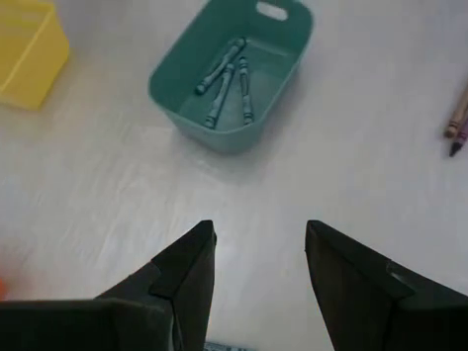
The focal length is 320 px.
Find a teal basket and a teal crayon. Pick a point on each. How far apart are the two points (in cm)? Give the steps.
Teal basket: at (272, 23), depth ≈ 32.4 cm
Teal crayon: at (239, 43), depth ≈ 35.0 cm
Offset across the image ≈ 3.4 cm
Depth offset = 35.0 − 32.4 = 2.6 cm
Straight-line distance = √(offset across the image² + depth offset²) = √(3.4² + 2.6²) = 4.3 cm
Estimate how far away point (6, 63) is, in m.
0.39
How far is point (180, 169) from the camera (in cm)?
31.2
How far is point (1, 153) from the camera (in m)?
0.34
